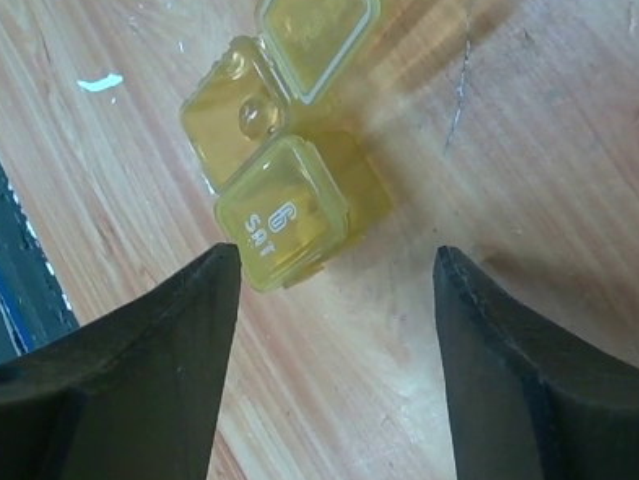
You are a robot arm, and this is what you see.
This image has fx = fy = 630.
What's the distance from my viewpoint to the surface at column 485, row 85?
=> 13.6 cm
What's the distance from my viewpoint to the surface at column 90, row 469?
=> 7.3 cm
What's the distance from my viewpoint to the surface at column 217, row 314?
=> 13.2 cm
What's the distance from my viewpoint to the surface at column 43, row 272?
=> 32.5 cm
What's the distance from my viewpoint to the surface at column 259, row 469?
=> 23.8 cm
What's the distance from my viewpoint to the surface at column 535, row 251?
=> 13.9 cm
